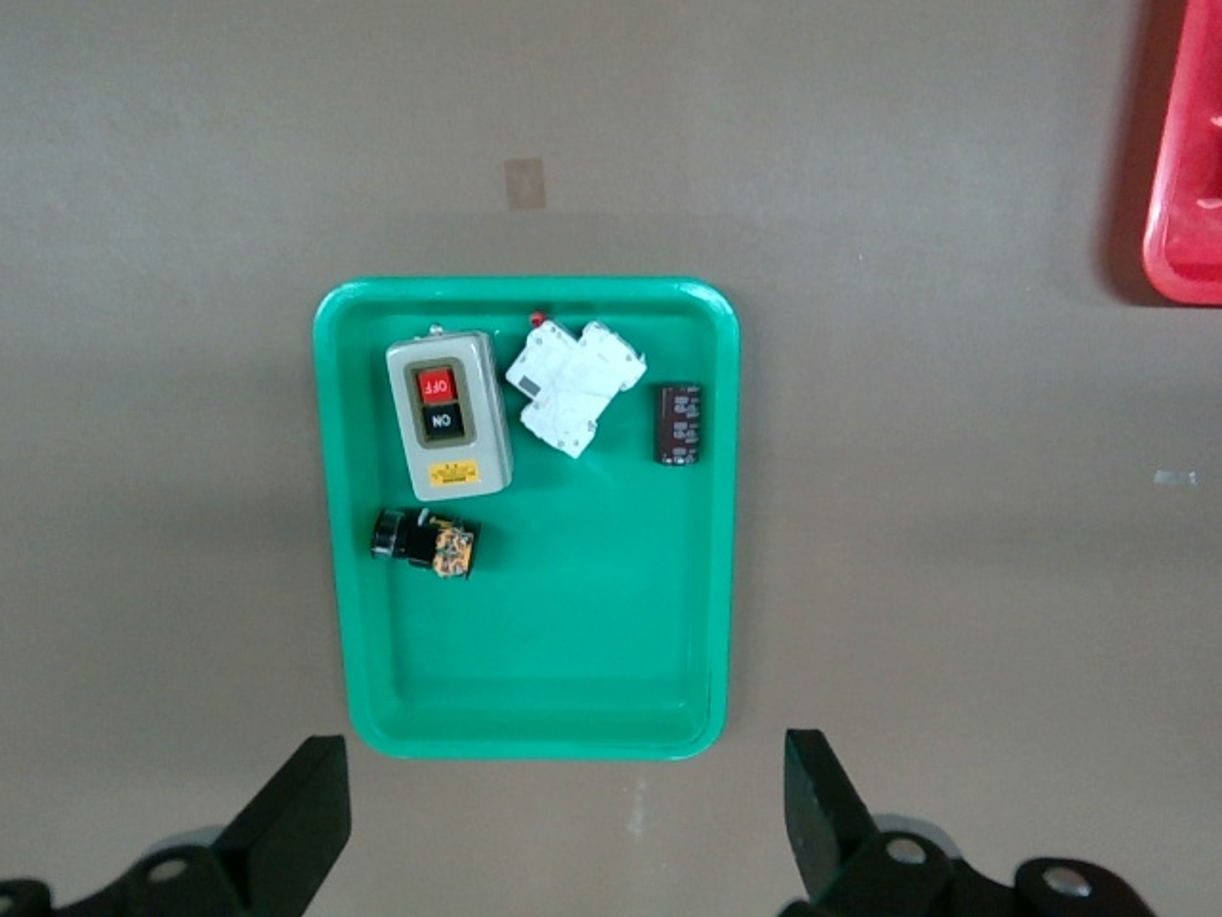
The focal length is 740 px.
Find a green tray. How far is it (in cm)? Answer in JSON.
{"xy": [579, 644], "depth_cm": 53.3}
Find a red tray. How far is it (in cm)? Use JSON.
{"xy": [1180, 249], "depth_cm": 45.6}
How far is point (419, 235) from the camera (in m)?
0.47
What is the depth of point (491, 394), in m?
0.44
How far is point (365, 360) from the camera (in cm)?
47.9
